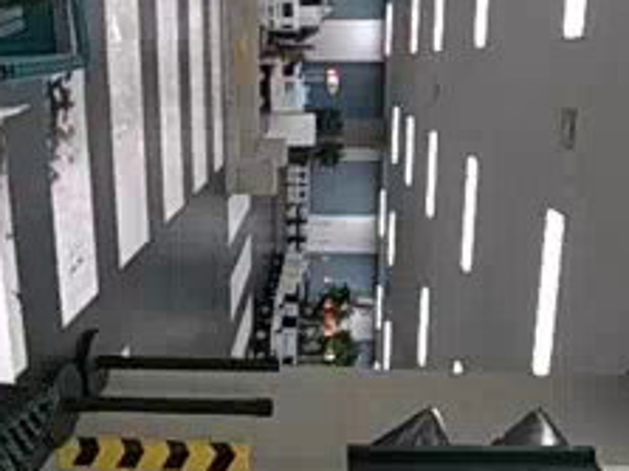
distance from camera to the surface at 100,325, in feet?

That's 9.8 ft.

distance camera the surface at 362,162
[feet]

It's about 40.8 ft away.

farther from camera: the surface at 21,306 than the surface at 537,255? (yes/no)

No

Estimate the distance between the camera and the surface at 461,345. [feet]

The camera is 22.7 ft from the surface at 461,345.

How much distance lies between the surface at 537,255 and the surface at 362,162, point to point, in feet?

~26.2 ft

From this vantage point, how far off is the surface at 100,9, in feet?

The surface at 100,9 sits about 9.3 ft away.

what depth is the surface at 86,311 at
[feet]

The surface at 86,311 sits about 9.2 ft away.

